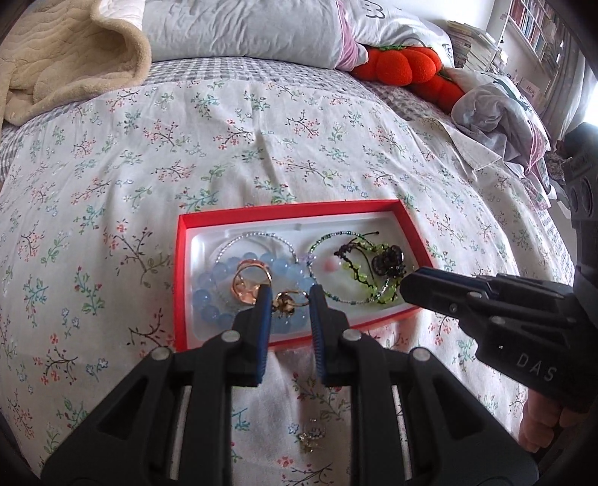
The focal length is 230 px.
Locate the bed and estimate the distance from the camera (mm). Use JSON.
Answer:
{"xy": [262, 148], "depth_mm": 290}

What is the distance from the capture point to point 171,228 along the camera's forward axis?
19.1cm

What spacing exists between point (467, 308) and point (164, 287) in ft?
0.668

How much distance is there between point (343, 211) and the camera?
7.08 inches

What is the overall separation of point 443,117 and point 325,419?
0.784 meters

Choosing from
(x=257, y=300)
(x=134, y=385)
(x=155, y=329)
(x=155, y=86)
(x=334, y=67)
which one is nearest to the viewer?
(x=134, y=385)

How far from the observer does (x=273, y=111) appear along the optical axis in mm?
320

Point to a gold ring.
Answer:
(286, 302)

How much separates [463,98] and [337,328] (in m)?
0.780

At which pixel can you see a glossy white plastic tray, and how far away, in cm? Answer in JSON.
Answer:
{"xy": [198, 246], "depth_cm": 15.1}

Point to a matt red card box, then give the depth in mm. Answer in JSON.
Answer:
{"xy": [181, 284], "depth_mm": 127}

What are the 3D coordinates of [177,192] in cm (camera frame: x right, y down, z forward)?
(-12.7, -5.3, 21.4)

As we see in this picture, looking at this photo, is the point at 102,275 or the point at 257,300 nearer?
the point at 257,300

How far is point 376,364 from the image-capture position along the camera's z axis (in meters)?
0.064

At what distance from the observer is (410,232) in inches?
6.93

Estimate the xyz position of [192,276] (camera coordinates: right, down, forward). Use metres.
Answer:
(-0.068, 0.022, 0.137)

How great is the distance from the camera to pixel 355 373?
6.6 cm

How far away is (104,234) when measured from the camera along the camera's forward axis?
6.47 inches

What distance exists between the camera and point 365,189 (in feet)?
0.894

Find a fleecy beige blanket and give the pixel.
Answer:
[66,54]

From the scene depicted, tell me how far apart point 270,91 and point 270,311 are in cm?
36.3

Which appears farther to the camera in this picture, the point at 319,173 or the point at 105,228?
the point at 319,173
